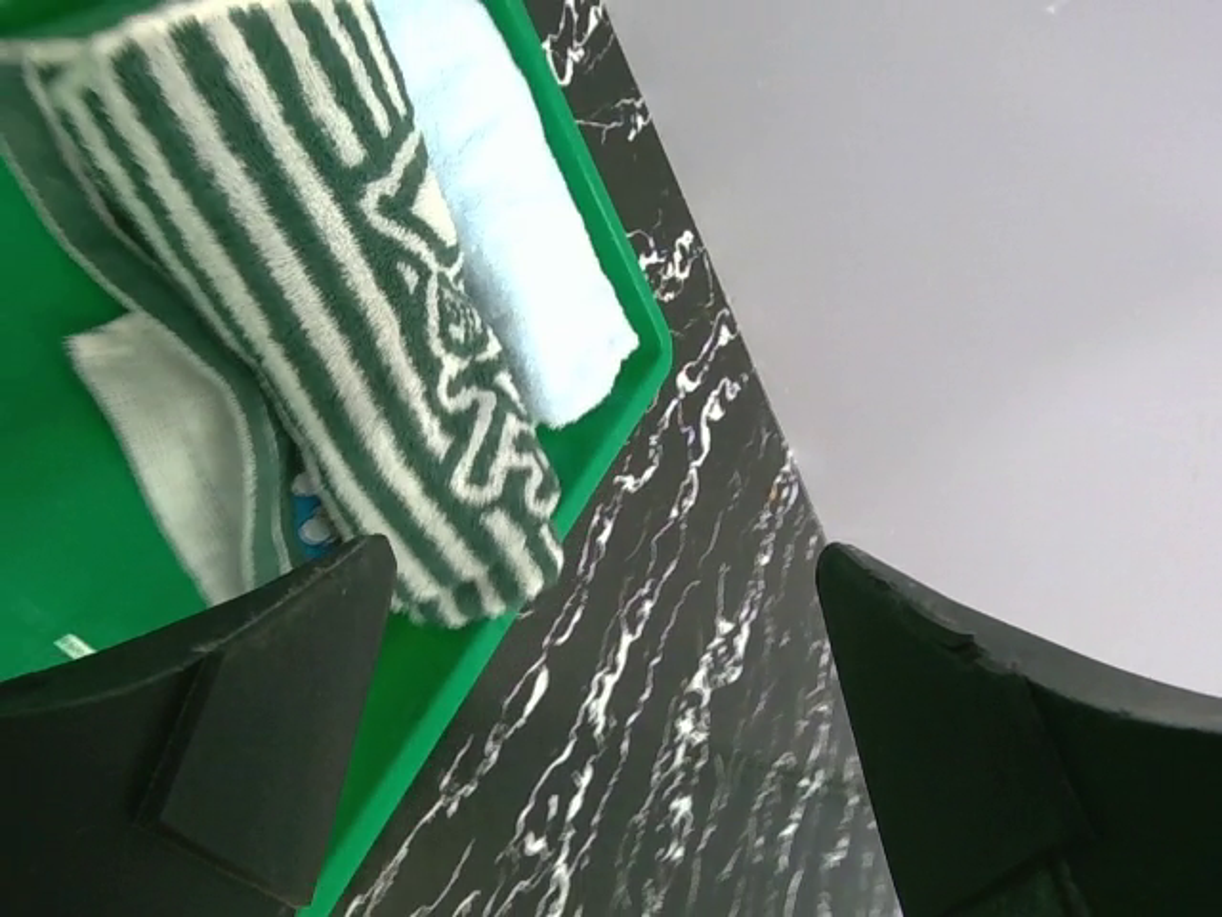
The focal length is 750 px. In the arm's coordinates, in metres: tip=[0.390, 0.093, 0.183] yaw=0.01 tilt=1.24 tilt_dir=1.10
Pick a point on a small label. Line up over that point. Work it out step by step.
Small label: pixel (65, 640)
Going straight down, the gripper lands at: (203, 557)
Gap right in the image ≈ -0.034 m
Gap up in the image ≈ -0.026 m
Image right, in the arm's axes = (cos(yaw), sin(yaw)) = (cos(0.01), sin(0.01)) = (1.000, 0.010)
Image up, in the arm's axes = (-sin(yaw), cos(yaw)) = (-0.010, 1.000)
Move = gap right · image right + gap up · image up = -0.034 · (1.000, 0.010) + (-0.026) · (-0.010, 1.000) = (-0.034, -0.026) m
Goal = tip + move = (0.390, 0.093) + (-0.034, -0.026) = (0.356, 0.067) m
Distance to move = √((-0.034)² + (-0.026)²) = 0.043 m
Lined up before moving (within 0.02 m)? 0.043 ≥ 0.02, so no
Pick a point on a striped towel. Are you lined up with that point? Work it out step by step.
Striped towel: pixel (239, 144)
Going straight down, the gripper lands at: (203, 557)
Gap right in the image ≈ -0.032 m (measured in the arm's xy plane; from this camera angle, the point appears right of the landing spot)
Gap up in the image ≈ 0.107 m
Image right, in the arm's axes = (cos(yaw), sin(yaw)) = (cos(0.01), sin(0.01)) = (1.000, 0.010)
Image up, in the arm's axes = (-sin(yaw), cos(yaw)) = (-0.010, 1.000)
Move = gap right · image right + gap up · image up = -0.032 · (1.000, 0.010) + 0.107 · (-0.010, 1.000) = (-0.033, 0.107) m
Goal = tip + move = (0.390, 0.093) + (-0.033, 0.107) = (0.357, 0.200) m
Distance to move = √((-0.033)² + 0.107²) = 0.112 m
Lined up (within 0.02 m)? 0.112 ≥ 0.02, so no
